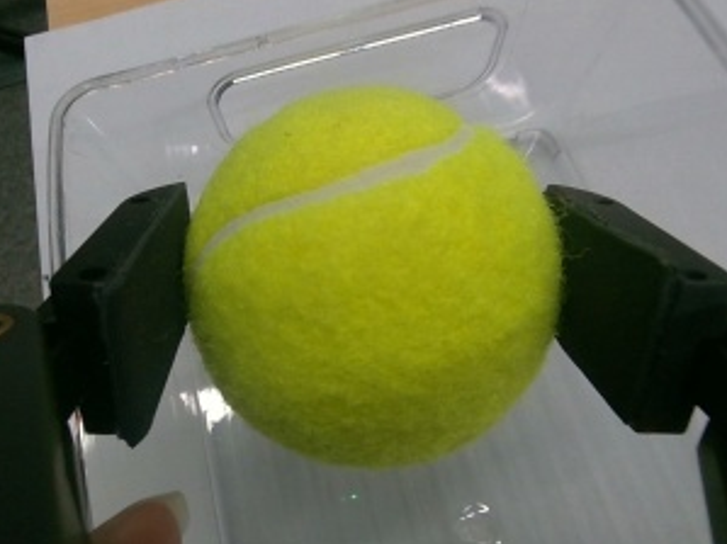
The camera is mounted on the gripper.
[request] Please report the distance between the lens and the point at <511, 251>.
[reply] approximately 8.3 centimeters
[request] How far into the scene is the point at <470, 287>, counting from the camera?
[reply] approximately 7.9 centimeters
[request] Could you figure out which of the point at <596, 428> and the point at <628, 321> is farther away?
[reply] the point at <596, 428>
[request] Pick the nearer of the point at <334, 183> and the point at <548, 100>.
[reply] the point at <334, 183>
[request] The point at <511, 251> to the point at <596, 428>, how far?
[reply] approximately 11.2 centimeters
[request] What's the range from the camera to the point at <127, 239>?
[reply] approximately 8.4 centimeters
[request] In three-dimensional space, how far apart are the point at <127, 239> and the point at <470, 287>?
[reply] approximately 5.5 centimeters
